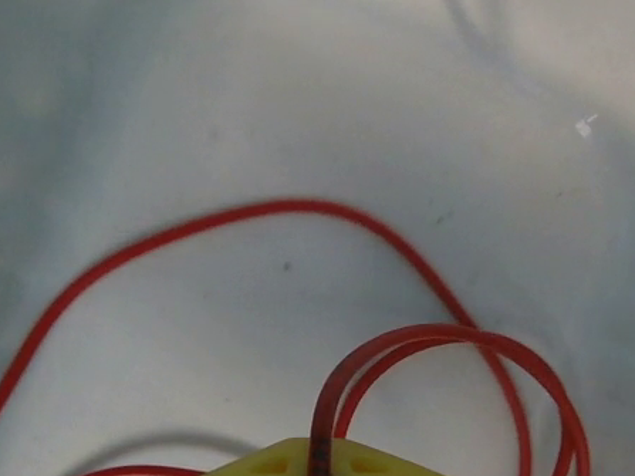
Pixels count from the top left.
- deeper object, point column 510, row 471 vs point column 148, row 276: point column 510, row 471
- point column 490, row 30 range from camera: 5 inches
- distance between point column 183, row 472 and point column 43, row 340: 2 inches
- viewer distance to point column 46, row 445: 5 inches
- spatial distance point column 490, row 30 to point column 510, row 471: 4 inches
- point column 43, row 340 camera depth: 5 inches
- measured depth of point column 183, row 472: 5 inches
